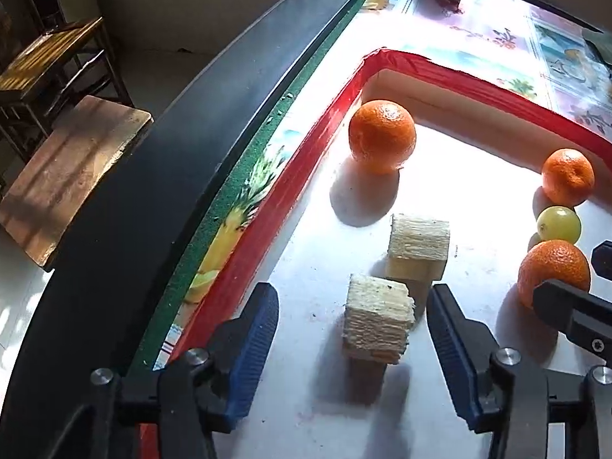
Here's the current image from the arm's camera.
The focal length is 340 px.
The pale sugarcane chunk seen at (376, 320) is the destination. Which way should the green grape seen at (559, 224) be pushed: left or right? left
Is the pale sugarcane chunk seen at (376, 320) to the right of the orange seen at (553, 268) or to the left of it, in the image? left
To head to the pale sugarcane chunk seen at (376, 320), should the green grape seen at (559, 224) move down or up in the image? down
